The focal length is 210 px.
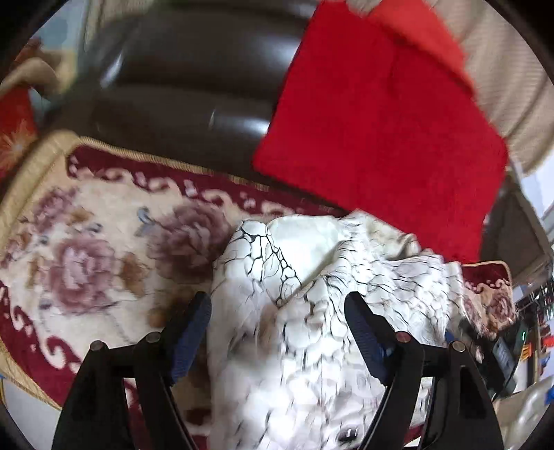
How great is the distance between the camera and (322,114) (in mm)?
378

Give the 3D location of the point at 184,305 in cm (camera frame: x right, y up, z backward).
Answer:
(-11.2, -8.2, -23.1)

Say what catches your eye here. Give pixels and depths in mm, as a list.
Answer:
- dark leather sofa [180,86]: 343 mm

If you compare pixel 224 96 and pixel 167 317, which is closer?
pixel 167 317

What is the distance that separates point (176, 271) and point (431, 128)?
25.12 inches

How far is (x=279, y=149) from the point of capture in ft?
1.304

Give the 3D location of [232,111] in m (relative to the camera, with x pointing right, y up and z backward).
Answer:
(-0.087, 0.252, -0.363)

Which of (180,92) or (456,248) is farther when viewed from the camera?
(456,248)

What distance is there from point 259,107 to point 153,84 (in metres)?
0.275

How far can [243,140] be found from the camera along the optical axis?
1.263 feet

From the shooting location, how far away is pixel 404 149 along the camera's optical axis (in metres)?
0.415

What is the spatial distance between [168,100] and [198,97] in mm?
70

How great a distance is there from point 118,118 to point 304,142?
456 mm

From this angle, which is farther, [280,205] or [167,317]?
[280,205]

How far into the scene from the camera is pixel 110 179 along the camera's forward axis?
295 mm

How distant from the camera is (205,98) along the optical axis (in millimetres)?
353

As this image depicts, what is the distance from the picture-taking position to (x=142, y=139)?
0.371 m

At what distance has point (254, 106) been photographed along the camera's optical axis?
366 mm
